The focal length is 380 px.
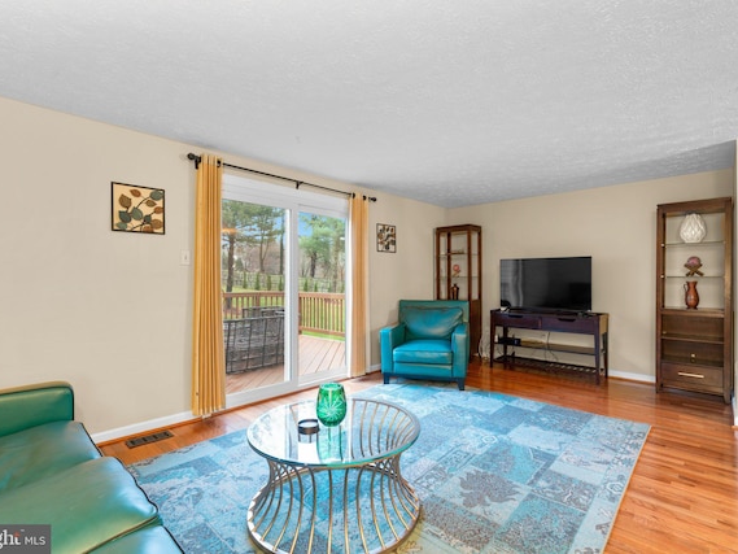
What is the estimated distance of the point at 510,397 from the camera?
379cm

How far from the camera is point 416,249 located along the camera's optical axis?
5.56 m

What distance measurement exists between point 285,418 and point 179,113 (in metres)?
2.13

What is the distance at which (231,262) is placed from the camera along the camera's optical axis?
141 inches

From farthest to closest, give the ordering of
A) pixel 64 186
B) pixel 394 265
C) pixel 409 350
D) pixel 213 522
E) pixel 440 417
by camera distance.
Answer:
1. pixel 394 265
2. pixel 409 350
3. pixel 440 417
4. pixel 64 186
5. pixel 213 522

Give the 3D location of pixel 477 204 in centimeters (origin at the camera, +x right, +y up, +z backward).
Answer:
(164, 109, -571)

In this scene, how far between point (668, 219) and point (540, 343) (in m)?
1.99

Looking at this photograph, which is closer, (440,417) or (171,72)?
(171,72)

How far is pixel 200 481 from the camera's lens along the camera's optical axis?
2285 mm

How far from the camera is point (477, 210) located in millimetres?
5751

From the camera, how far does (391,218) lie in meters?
5.15

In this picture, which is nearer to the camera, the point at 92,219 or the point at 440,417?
the point at 92,219

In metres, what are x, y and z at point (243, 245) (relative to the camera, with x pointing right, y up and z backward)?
(-1.20, 0.30, -3.68)

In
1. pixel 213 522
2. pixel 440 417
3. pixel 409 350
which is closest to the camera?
pixel 213 522

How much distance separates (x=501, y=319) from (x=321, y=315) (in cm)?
234

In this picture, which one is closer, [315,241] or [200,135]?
[200,135]

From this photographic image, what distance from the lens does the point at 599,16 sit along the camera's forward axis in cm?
158

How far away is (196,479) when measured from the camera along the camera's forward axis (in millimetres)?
2315

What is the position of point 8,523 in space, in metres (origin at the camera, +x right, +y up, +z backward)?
(-1.06, -0.72, -1.14)

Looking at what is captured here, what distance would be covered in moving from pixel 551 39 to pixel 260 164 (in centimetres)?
274

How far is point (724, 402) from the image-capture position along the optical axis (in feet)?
11.8

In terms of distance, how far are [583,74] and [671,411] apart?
3081 mm

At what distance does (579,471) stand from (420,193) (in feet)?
11.9
